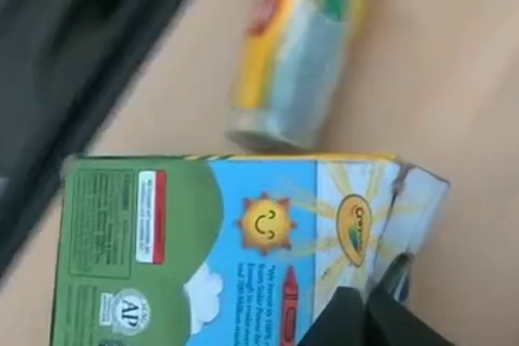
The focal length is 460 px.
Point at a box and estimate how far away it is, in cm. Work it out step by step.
Pixel: (214, 246)
Edge pixels: (57, 278), (379, 278)
Size in the image = 379 − 57 = 322 px
Actual size ≈ 9.3 cm
Depth = focal length × actual size / size in the image = 460 × 9.3 / 322 = 13.3 cm
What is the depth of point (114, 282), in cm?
13.0
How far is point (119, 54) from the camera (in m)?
0.165
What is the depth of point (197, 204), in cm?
12.7
